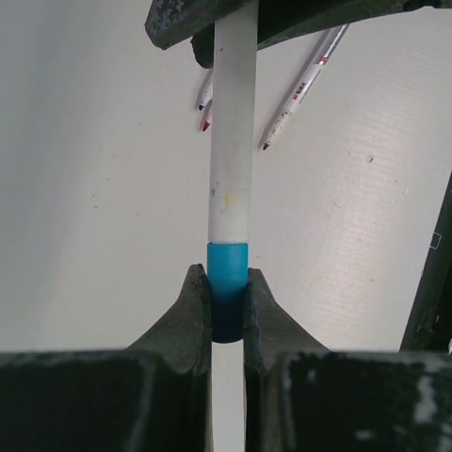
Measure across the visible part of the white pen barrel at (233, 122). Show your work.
Actual size ≈ 1.1 cm
Edge pixels: (215, 121), (252, 123)
Apparent size = sqrt((252 - 215)^2 + (123 - 121)^2) = 37 px
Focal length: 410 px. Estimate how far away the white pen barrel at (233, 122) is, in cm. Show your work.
Depth = focal length * actual size / apparent size = 410 * 1.1 / 37 = 12.2 cm
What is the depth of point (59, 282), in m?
0.294
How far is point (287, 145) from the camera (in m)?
0.311
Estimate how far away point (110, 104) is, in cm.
29.3
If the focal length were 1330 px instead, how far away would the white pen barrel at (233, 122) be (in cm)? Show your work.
Depth = focal length * actual size / apparent size = 1330 * 1.1 / 37 = 39.5 cm
